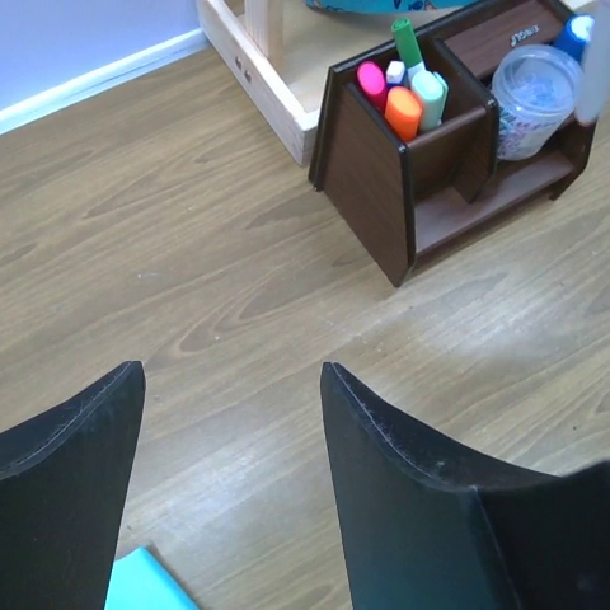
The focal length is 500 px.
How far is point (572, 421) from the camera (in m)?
0.383
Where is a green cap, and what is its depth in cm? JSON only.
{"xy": [403, 28], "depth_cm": 31.7}
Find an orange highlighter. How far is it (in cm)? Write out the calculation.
Position in the image: (403, 111)
Endpoints: (398, 135), (408, 89)
Size in pixels = √((408 − 398)² + (135 − 89)²) = 47 px
True size ≈ 2.9 cm
Distance from the camera = focal length × true size / size in pixels = 500 × 2.9 / 47 = 30.9 cm
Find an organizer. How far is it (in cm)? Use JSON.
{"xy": [445, 165], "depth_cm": 38.7}
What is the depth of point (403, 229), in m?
0.371
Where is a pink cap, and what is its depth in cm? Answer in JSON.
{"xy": [371, 81], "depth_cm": 33.6}
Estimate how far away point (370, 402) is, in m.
0.109
